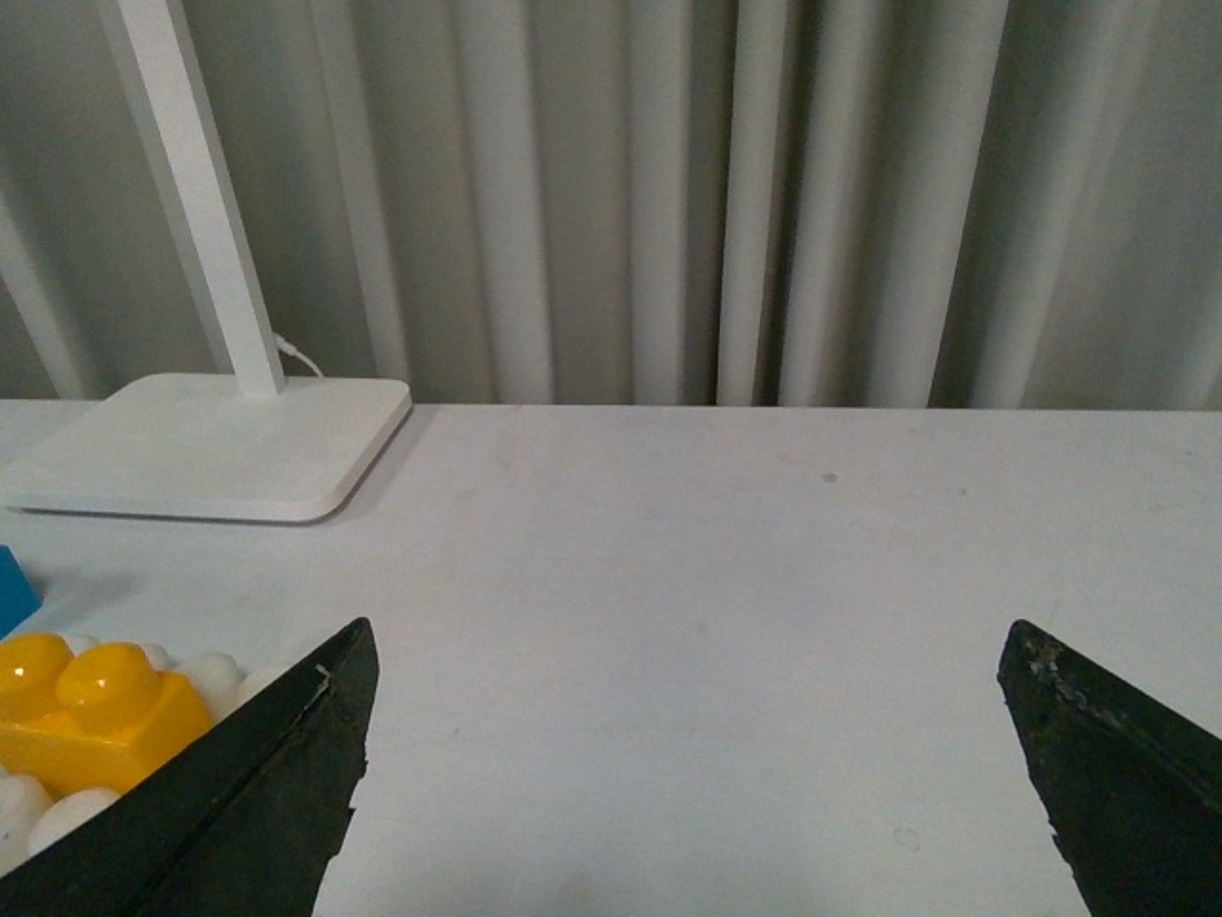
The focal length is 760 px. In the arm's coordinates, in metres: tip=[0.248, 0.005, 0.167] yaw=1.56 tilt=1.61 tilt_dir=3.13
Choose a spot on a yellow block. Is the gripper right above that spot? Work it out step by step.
Yellow block: at (96, 717)
Where the gripper would land: below the image
Error right in the image ≈ -0.167 m
Error up in the image ≈ 0.086 m
Image right, in the arm's axes = (cos(yaw), sin(yaw)) = (cos(1.56), sin(1.56)) = (0.011, 1.000)
Image up, in the arm's axes = (-sin(yaw), cos(yaw)) = (-1.000, 0.011)
Move = error right × image right + error up × image up = -0.167 × (0.011, 1.000) + 0.086 × (-1.000, 0.011) = (-0.088, -0.166) m
Target = tip + move = (0.248, 0.005) + (-0.088, -0.166) = (0.160, -0.161) m
Distance to move = √((-0.088)² + (-0.166)²) = 0.188 m
Lined up (within 0.02 m)? 0.188 ≥ 0.02, so no
